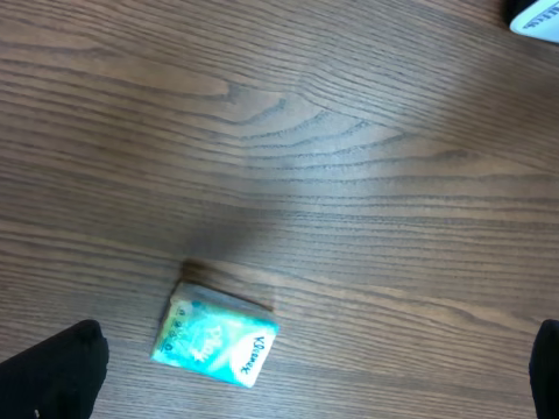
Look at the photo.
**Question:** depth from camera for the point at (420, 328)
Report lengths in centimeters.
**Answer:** 30.4 cm

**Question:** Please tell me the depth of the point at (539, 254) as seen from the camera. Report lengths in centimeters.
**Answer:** 30.8 cm

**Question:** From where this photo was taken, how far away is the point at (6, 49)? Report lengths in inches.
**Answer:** 9.3 in

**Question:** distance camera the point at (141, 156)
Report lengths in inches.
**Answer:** 10.1 in

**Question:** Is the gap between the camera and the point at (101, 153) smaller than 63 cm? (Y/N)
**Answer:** Y

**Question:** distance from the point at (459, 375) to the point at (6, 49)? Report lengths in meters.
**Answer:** 0.409 m

